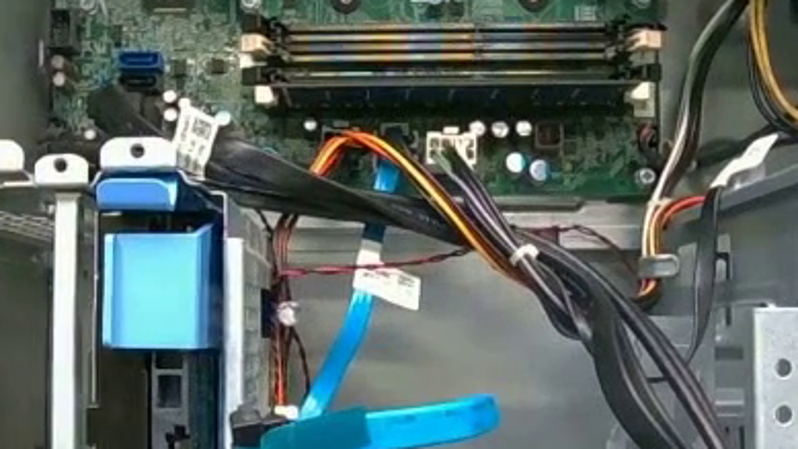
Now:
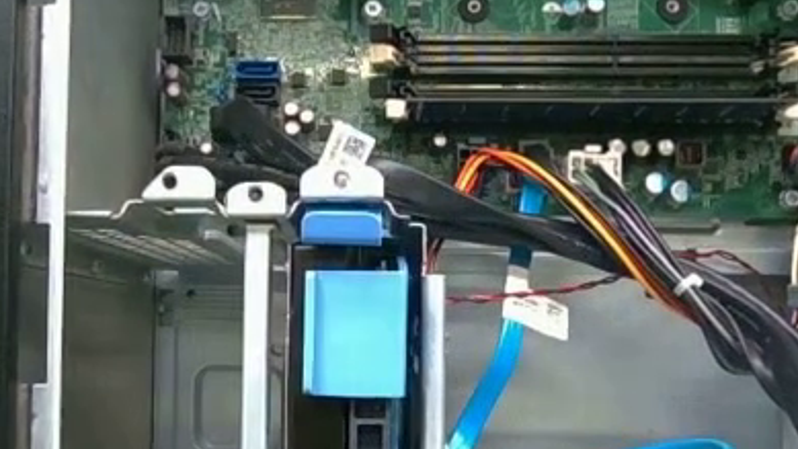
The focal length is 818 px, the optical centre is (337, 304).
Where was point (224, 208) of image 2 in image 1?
[33, 178]
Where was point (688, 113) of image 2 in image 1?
[542, 96]
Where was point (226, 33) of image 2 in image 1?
[112, 26]
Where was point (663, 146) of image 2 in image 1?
[521, 127]
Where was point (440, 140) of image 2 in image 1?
[309, 124]
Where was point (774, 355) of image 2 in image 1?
[594, 318]
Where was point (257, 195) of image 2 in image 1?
[62, 166]
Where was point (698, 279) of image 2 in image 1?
[533, 249]
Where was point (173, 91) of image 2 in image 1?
[58, 80]
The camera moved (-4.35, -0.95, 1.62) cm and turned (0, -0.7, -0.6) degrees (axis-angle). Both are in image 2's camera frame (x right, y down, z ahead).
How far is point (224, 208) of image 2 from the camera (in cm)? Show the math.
Match in image 1: (33, 178)
Lens distortion: small
Corrected for the turn = (33, 178) rotated by (0, 0.7, 0.6) degrees = (46, 175)
Parallax in x = 46 − 224 = -178 px
Pixels from centre = 46 − 337 = -291 px
Depth = (focal length × move right − pixels from centre × move ahead) ÷ parallax = (818 × (-4.35) − (-291) × 1.62) ÷ (-178) = (-3558.3 − (-471.42)) ÷ (-178) = -3086.88 ÷ (-178) = 17.3 cm
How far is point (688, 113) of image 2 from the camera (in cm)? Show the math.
Match in image 1: (542, 96)
Lens distortion: small
Corrected for the turn = (542, 96) rotated by (0, 0.7, 0.6) degrees = (555, 98)
Parallax in x = 555 − 688 = -133 px
Pixels from centre = 555 − 337 = 218 px
Depth = (focal length × move right − pixels from centre × move ahead) ÷ parallax = (818 × (-4.35) − 218 × 1.62) ÷ (-133) = (-3558.3 − 353.16) ÷ (-133) = -3911.46 ÷ (-133) = 29.4 cm
